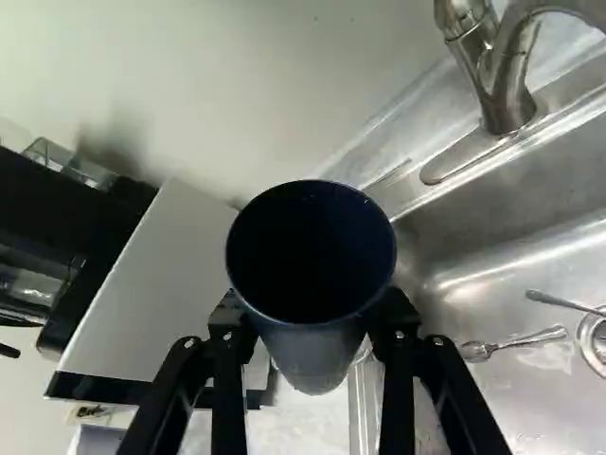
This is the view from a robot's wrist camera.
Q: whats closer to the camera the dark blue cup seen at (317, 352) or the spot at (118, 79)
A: the dark blue cup seen at (317, 352)
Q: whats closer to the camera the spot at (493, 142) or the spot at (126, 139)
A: the spot at (493, 142)
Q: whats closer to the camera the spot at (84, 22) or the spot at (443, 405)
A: the spot at (443, 405)
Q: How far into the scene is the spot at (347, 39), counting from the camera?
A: about 32.4 cm
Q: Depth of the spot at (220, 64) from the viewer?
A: about 35.6 cm
